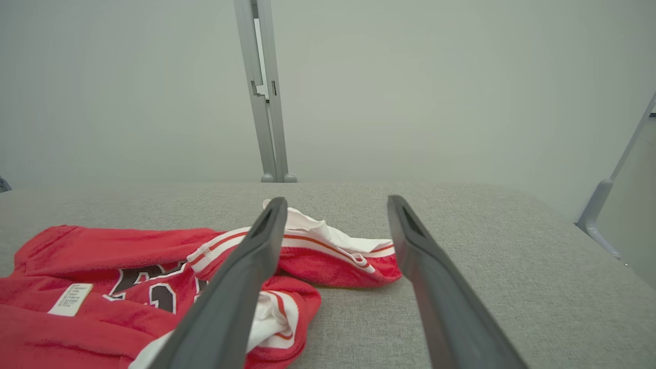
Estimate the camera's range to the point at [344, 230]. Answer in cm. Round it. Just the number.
32
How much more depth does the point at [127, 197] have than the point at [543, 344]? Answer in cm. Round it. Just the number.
21
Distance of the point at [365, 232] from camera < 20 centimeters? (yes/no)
No.
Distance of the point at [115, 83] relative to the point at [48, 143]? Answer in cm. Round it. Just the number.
35
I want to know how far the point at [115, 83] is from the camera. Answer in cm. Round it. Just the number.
66
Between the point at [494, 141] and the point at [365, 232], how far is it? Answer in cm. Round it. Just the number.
56
